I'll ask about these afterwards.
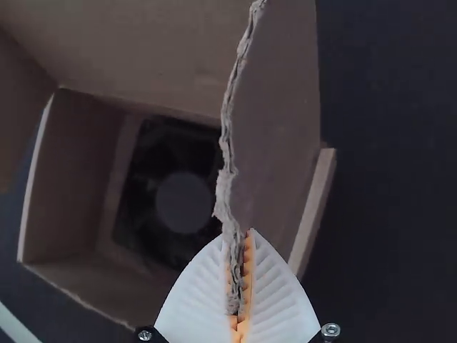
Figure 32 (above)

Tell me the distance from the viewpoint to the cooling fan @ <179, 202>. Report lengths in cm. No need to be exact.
about 25 cm
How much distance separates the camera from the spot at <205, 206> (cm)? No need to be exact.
about 25 cm
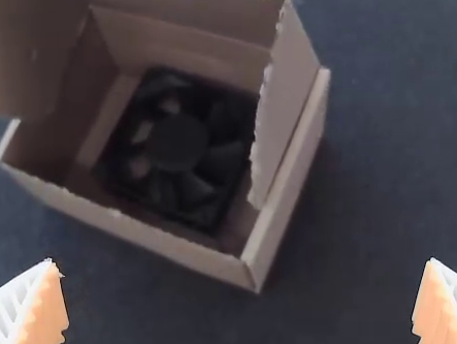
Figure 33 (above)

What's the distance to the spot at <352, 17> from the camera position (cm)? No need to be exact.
about 45 cm
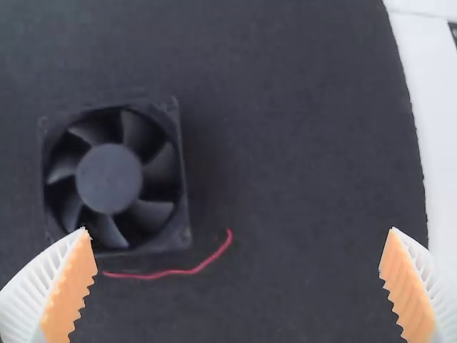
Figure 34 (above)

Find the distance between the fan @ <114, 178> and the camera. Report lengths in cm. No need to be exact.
about 23 cm
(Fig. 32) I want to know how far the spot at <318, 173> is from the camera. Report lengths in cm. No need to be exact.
about 18 cm
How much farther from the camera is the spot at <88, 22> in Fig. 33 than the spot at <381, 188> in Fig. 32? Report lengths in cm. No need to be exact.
12 cm
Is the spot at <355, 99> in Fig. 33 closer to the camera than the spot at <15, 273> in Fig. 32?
no
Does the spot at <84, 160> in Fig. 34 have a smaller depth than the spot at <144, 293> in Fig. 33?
yes
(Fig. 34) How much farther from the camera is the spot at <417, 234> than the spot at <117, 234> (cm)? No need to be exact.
about 5 cm
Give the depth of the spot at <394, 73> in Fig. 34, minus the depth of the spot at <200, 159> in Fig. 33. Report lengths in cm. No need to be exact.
-9 cm
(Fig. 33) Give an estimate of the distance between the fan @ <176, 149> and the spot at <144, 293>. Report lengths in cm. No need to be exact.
about 10 cm
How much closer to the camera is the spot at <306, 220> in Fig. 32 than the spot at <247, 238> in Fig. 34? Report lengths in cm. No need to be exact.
8 cm
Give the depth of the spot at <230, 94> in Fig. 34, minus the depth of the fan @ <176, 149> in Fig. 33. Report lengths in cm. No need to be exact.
-11 cm
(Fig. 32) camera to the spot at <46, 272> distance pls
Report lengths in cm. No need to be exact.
about 23 cm
